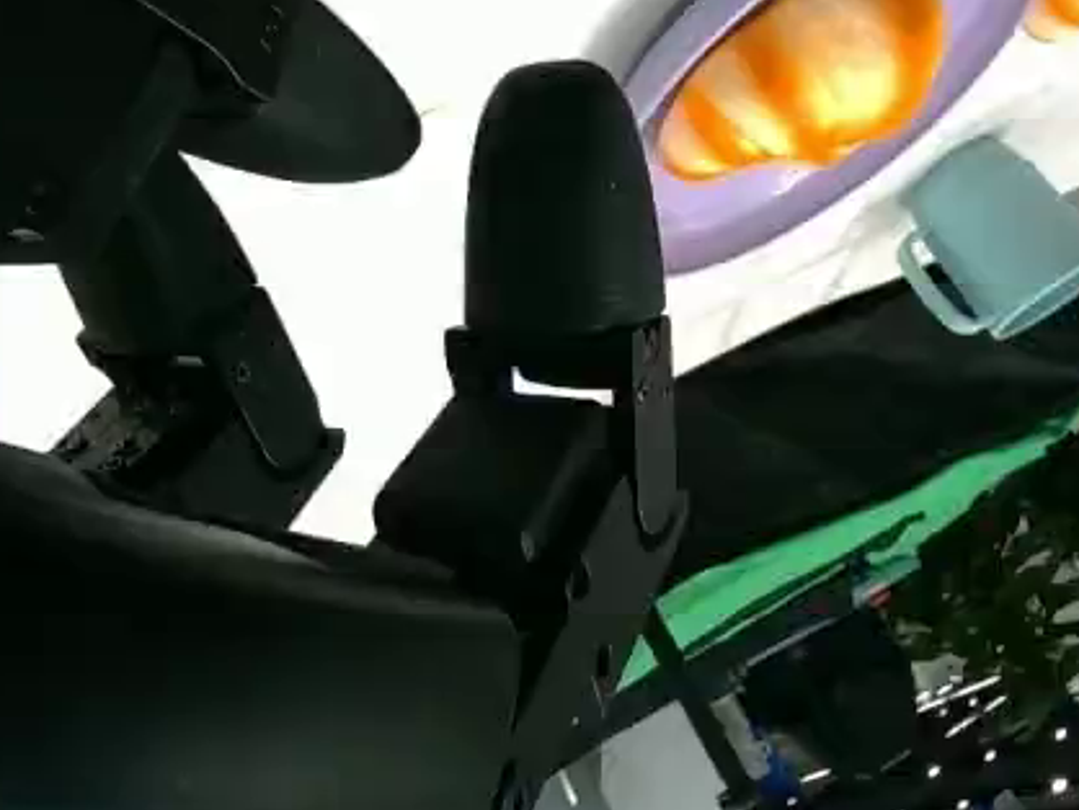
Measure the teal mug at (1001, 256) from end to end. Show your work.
Real size: about 11.1 cm
Endpoints: (928, 175), (1052, 313)
Apparent size = sqrt((1052 - 928)^2 + (313 - 175)^2) = 186 px
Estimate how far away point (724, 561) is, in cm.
97.2
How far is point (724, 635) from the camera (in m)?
1.25
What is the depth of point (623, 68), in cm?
33.3
